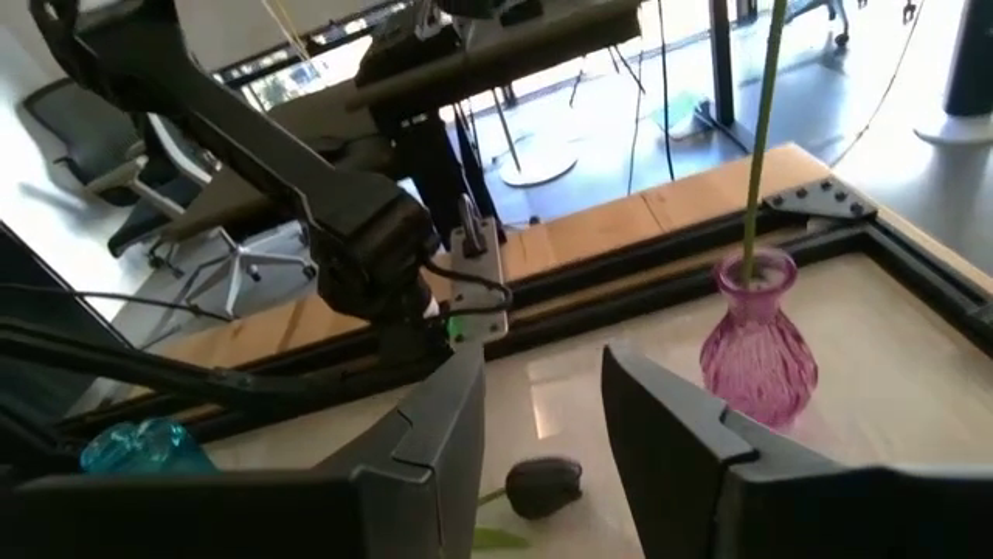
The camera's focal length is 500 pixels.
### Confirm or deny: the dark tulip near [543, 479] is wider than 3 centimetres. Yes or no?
Yes.

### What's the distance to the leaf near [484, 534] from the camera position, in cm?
Approximately 29.1 centimetres.

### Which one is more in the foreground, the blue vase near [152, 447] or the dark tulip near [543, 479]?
The dark tulip.

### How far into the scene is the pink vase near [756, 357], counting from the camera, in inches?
Approximately 10.7 inches.

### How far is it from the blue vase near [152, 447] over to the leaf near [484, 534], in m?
Approximately 0.231 metres.

